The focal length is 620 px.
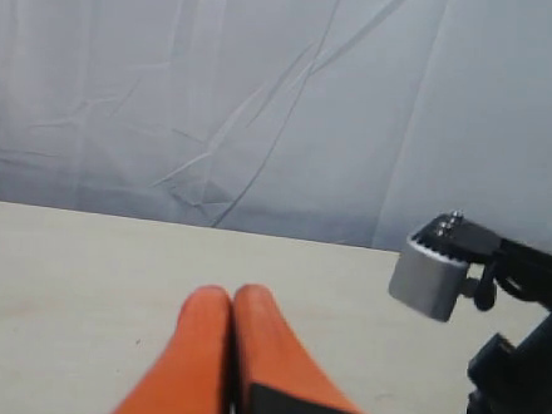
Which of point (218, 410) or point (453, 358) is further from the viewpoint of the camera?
point (453, 358)

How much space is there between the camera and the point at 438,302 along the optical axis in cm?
30.7

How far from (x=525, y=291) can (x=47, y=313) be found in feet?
1.144

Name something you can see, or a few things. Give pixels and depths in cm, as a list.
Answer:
- white backdrop [202,62]: 67.4 cm

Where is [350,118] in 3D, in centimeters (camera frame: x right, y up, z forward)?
(8.9, 10.6, 74.1)

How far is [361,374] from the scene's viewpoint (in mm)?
517

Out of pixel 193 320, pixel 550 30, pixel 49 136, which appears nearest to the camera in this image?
pixel 193 320

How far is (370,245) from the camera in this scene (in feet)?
2.697

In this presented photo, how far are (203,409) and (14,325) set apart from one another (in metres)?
0.431

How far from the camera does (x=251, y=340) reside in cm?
9.5

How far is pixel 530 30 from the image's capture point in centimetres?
73.8

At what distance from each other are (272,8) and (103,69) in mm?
196

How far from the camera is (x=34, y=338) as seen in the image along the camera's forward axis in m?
0.452

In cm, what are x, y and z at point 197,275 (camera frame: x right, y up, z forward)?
(-7.5, -6.6, 59.3)

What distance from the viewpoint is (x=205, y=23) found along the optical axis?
2.149ft

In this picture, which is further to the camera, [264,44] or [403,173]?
[403,173]

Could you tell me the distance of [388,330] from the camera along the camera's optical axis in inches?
23.24

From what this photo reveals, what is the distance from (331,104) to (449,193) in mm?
202
